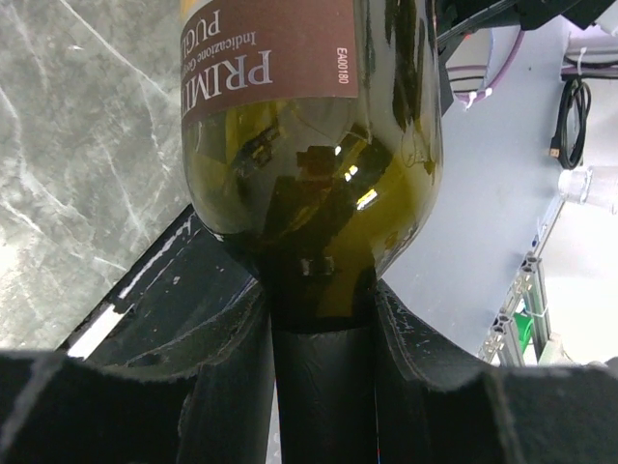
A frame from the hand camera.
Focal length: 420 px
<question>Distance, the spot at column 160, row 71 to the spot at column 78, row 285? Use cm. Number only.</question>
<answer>11.3</answer>
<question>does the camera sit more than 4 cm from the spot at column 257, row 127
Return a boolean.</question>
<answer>true</answer>
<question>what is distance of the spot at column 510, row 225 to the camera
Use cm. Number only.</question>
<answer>59.4</answer>
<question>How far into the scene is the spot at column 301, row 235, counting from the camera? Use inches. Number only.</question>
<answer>3.9</answer>
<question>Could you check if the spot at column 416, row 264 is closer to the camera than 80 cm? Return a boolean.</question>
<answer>true</answer>
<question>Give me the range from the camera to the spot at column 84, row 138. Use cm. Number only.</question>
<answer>19.9</answer>
